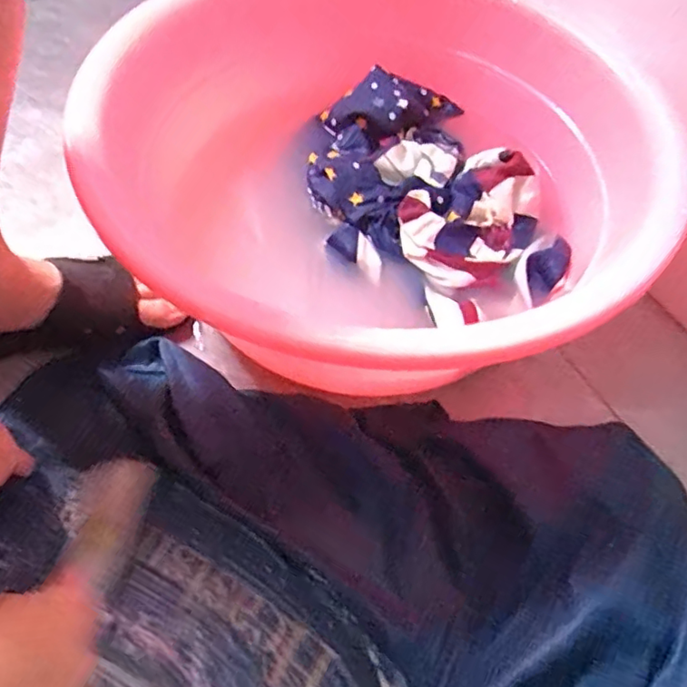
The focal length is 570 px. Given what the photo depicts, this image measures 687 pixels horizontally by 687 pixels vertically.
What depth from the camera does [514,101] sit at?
0.61 m

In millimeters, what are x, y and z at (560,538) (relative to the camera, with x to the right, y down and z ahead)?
(162, 146, 434)

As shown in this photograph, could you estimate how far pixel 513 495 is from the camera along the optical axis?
457 millimetres

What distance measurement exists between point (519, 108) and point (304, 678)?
570mm

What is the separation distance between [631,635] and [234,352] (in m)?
0.39

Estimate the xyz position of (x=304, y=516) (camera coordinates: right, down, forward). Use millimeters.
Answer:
(-32, 140, 467)

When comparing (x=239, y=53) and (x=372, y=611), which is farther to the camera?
(x=239, y=53)

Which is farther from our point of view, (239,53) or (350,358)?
(239,53)

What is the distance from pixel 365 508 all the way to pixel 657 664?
0.729ft

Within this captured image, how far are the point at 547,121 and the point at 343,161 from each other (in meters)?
0.22

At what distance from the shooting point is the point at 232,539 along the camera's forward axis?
459 mm

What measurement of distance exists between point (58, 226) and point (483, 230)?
471 mm

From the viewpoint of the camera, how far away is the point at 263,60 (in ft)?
2.05

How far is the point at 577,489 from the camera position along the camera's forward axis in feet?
1.47

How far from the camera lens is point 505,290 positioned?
1.724 feet

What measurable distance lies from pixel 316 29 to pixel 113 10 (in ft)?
1.40

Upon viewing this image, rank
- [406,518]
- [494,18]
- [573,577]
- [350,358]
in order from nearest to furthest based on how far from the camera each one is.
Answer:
[350,358]
[573,577]
[406,518]
[494,18]

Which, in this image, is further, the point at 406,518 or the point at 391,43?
the point at 391,43

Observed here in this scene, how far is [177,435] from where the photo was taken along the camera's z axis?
0.49 meters

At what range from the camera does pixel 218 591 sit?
442mm

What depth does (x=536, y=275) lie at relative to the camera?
53.3cm

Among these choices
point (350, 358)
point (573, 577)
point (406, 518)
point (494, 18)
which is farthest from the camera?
point (494, 18)

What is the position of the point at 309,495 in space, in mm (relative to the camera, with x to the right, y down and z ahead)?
(-28, 125, 474)
